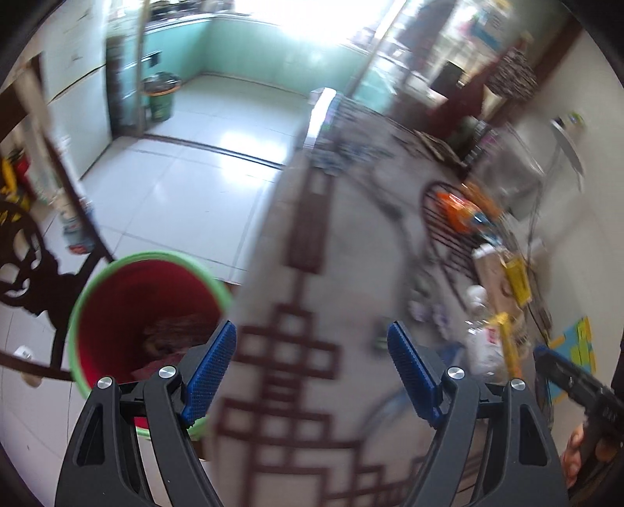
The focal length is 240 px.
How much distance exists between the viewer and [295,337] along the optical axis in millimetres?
221

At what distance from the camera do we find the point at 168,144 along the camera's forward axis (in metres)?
1.22

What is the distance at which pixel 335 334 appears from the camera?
0.24 metres

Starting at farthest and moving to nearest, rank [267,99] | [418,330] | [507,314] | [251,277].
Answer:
[267,99] > [507,314] > [418,330] > [251,277]

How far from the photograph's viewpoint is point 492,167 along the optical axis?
0.50 m

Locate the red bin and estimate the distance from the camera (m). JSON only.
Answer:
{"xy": [148, 312], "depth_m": 0.350}

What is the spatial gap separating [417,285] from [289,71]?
257.9 cm

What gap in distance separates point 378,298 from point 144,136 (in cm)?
178.0

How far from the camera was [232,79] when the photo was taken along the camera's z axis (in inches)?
75.42

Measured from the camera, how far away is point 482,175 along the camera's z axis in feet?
1.70

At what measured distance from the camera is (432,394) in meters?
0.07

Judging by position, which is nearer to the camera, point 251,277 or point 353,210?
point 251,277

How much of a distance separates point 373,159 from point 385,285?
0.902 ft

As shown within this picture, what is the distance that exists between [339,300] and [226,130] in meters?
1.68

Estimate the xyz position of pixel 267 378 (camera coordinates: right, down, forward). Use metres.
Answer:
(-0.040, 0.103, 0.193)

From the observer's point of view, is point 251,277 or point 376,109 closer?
point 251,277

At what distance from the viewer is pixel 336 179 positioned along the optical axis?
0.36 m

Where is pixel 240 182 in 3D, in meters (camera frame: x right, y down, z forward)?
(-0.404, -0.451, 1.259)
